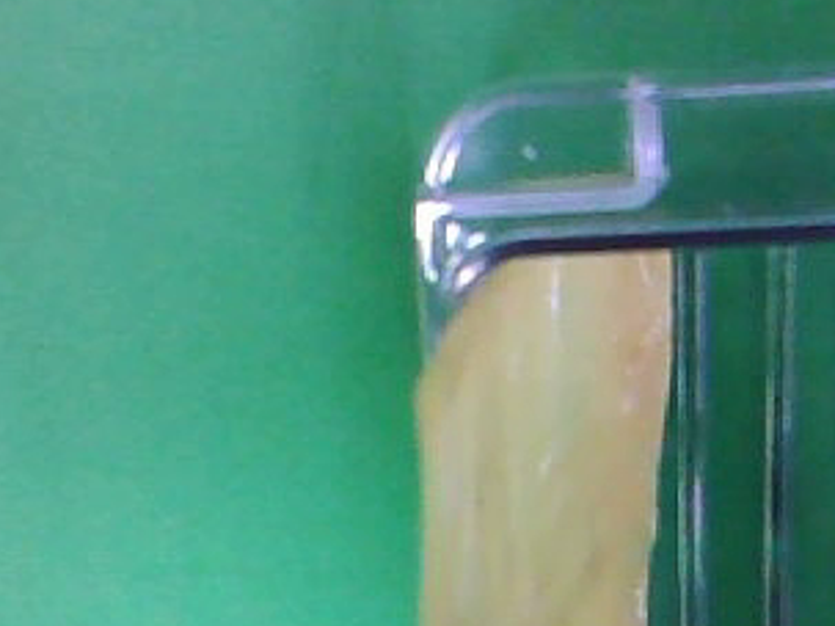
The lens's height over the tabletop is 0.168 metres.
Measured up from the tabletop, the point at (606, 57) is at 0.000 metres.
